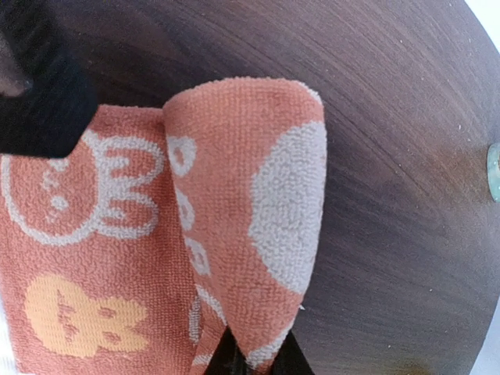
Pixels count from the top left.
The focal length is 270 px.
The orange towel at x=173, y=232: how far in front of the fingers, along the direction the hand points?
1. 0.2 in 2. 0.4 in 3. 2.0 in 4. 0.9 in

4.

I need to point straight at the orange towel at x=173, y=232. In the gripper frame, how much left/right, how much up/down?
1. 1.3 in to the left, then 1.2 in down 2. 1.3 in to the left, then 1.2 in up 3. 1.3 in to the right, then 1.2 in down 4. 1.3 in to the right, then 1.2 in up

2.

